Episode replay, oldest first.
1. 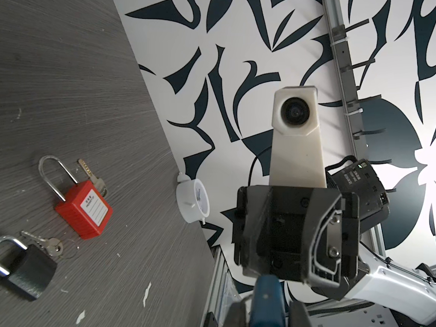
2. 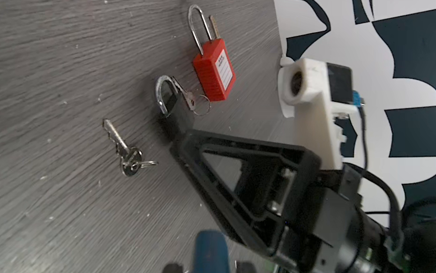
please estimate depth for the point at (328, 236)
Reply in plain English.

Depth: 7.2 inches.

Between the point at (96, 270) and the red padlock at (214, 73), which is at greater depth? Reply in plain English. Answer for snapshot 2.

The red padlock at (214, 73) is further away.

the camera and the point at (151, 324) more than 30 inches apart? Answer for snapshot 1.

no

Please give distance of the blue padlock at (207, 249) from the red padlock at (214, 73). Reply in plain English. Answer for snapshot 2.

Looks like 8.3 inches.

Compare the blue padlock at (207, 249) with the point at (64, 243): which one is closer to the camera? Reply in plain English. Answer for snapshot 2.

The blue padlock at (207, 249) is closest.

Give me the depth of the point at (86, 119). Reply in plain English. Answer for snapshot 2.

Looks like 7.0 inches.

